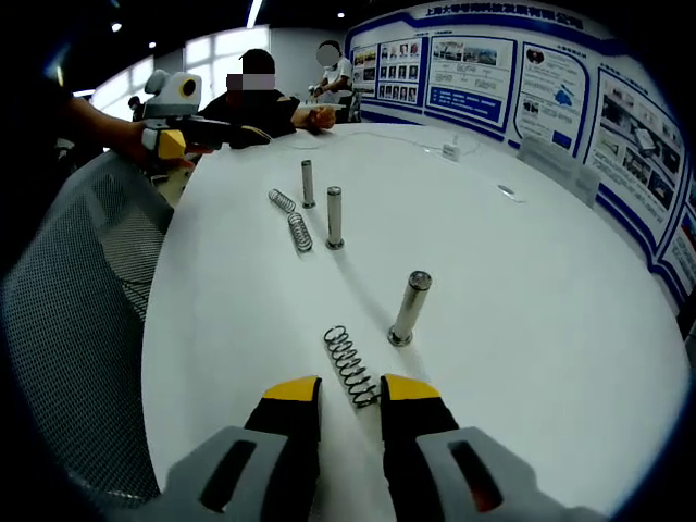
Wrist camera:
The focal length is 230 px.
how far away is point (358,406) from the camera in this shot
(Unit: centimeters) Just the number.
11
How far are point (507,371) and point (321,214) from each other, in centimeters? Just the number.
24
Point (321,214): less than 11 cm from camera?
No.
